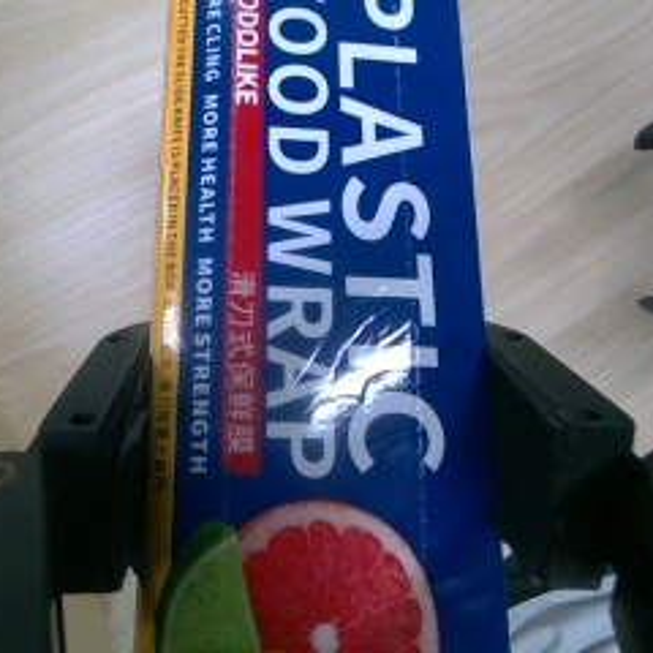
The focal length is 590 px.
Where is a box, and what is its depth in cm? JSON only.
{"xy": [322, 542], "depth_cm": 8.3}
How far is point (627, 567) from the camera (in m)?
0.069
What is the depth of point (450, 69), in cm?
11.4
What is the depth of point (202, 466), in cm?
8.5
